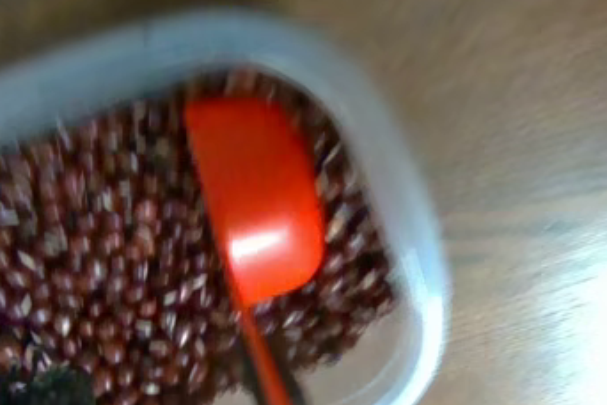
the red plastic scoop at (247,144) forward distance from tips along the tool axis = 7.3 centimeters
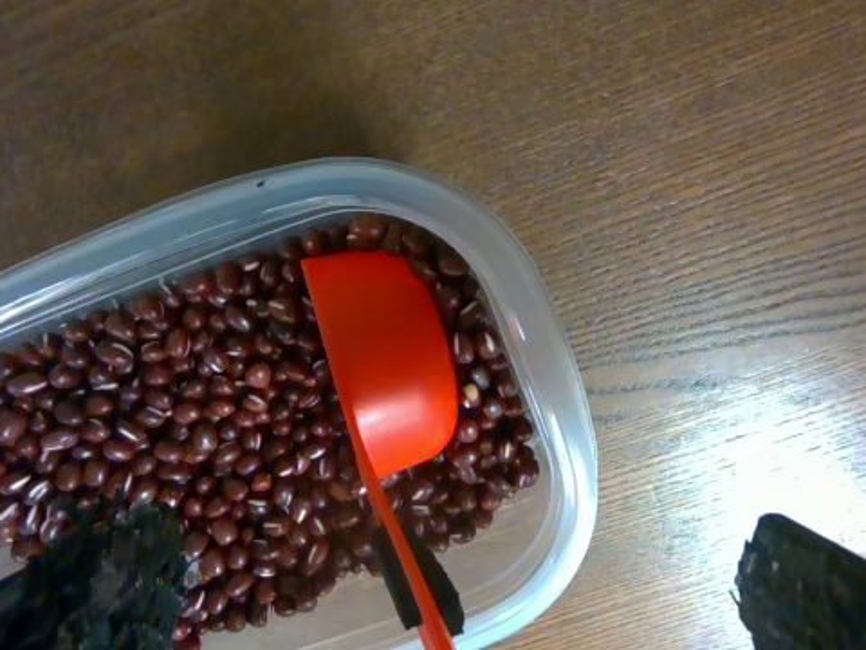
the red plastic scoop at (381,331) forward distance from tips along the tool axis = 5.5 centimeters
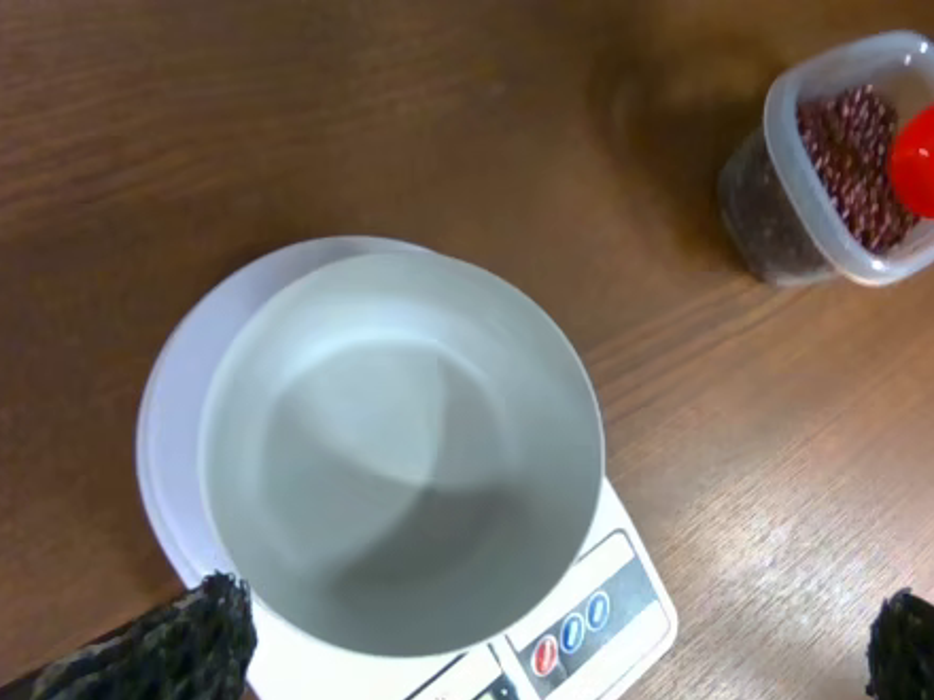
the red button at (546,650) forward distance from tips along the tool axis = 13.0 centimeters
